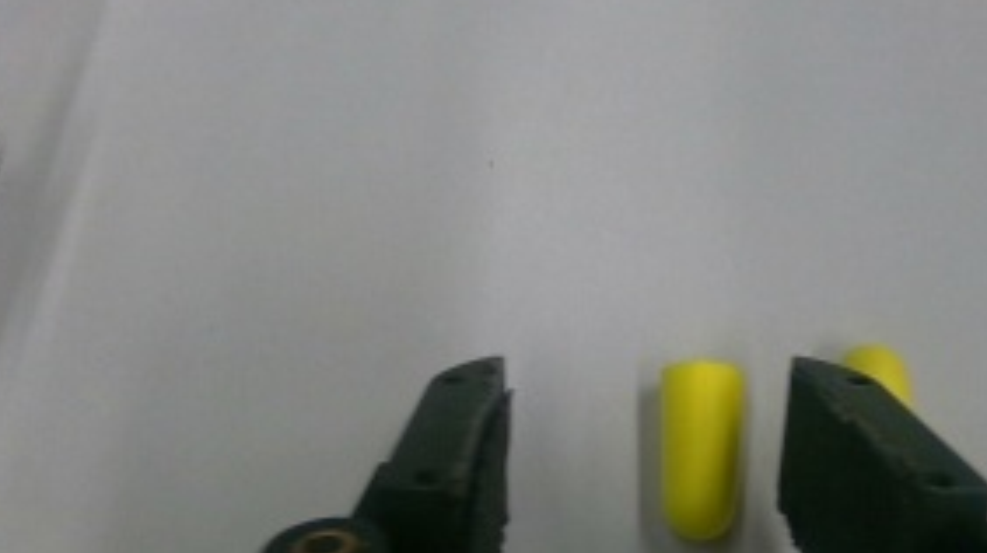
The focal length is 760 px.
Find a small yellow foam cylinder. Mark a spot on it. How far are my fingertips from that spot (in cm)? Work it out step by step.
Where the fingertips would meet: pixel (645, 421), depth ≈ 11.4 cm
Small yellow foam cylinder: pixel (701, 383), depth ≈ 11.1 cm
Ahead = object depth − fingertip depth = 11.1 − 11.4 = -0.3 cm
Right of the fingertips ≈ 0.8 cm
Down from the fingertips ≈ -0.6 cm
Straight-line distance = √(ahead² + right² + down²) = √((-0.3)² + 0.8² + (-0.6)²) = 1.0 cm
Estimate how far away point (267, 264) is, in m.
0.123
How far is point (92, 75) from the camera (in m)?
0.131
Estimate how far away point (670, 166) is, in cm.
13.2
